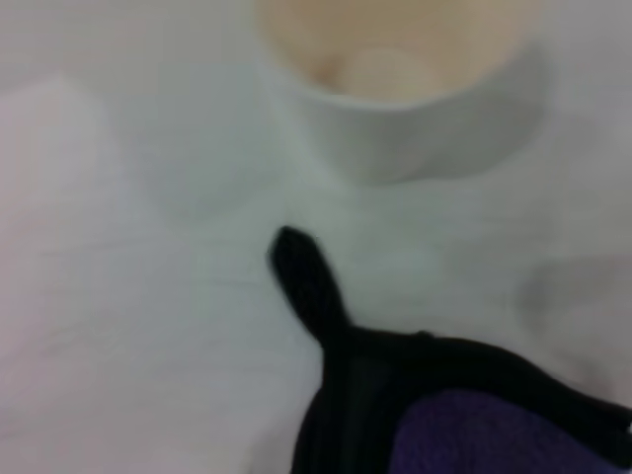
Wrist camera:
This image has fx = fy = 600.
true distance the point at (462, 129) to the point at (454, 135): 0.004 meters
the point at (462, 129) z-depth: 0.220 meters
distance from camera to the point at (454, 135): 0.220 meters
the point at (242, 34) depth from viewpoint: 0.235 meters
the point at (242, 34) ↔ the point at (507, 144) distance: 0.110 meters
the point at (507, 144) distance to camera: 0.220 meters
